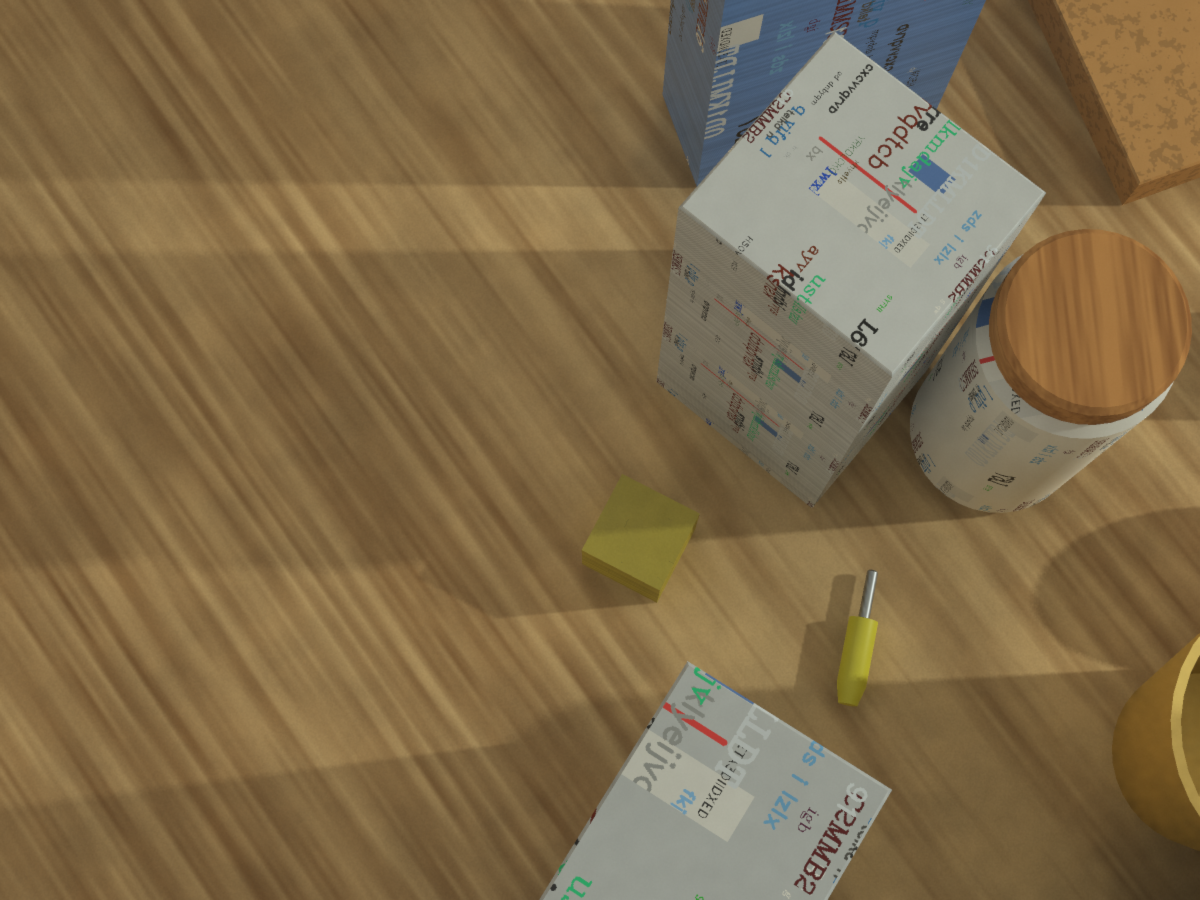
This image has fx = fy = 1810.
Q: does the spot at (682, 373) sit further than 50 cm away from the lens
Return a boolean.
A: True
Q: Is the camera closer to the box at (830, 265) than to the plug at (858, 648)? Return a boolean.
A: True
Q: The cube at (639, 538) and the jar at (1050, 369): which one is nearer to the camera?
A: The jar.
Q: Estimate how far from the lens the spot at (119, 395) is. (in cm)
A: About 66.3 cm.
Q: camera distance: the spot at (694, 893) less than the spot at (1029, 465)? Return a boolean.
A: True
